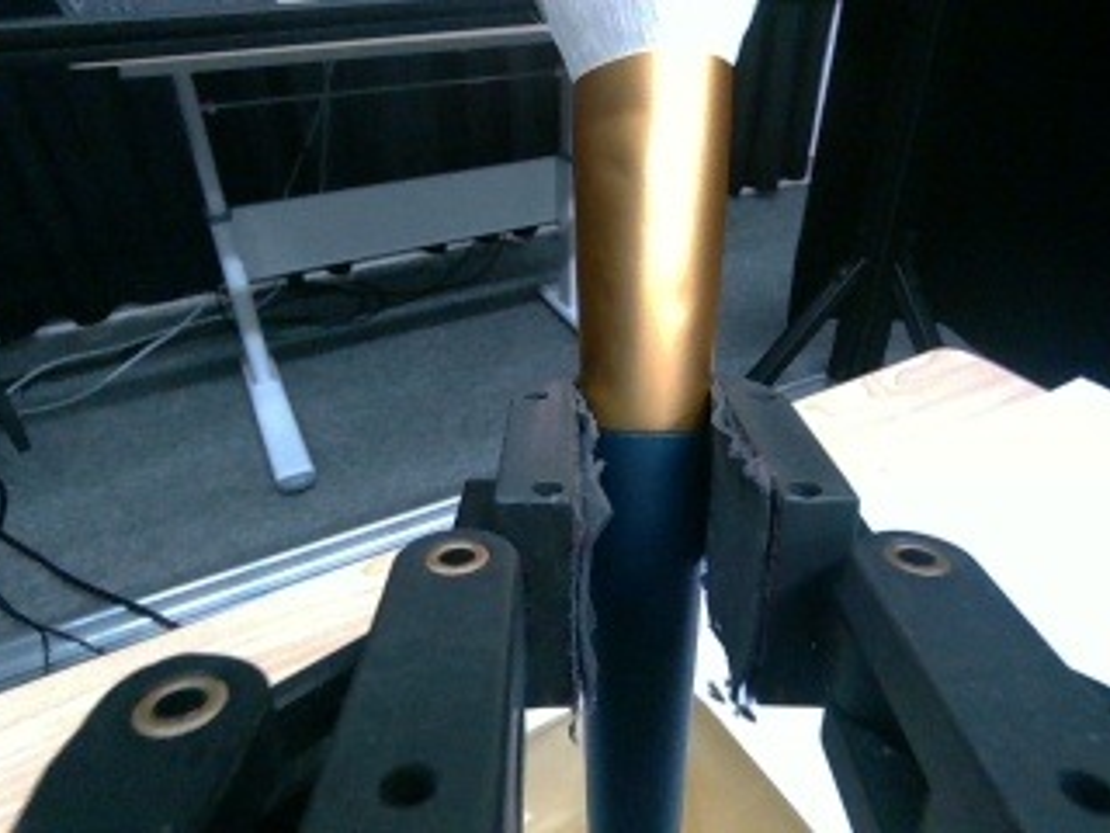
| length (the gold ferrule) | 4.3 cm |
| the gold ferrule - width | 1.8 cm |
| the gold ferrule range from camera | 8.4 cm |
